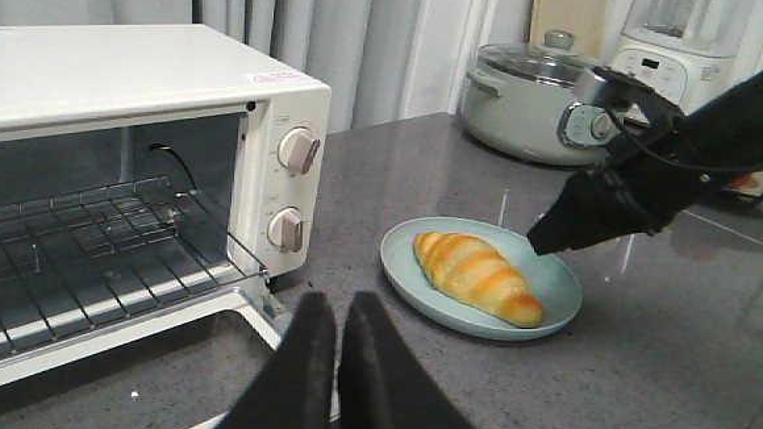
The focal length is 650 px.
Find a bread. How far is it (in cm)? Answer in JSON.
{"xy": [461, 263], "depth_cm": 62.6}
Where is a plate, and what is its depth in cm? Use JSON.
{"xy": [550, 279], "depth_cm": 68.3}
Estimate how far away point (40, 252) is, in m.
0.532
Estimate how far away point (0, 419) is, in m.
0.422
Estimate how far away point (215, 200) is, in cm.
58.1
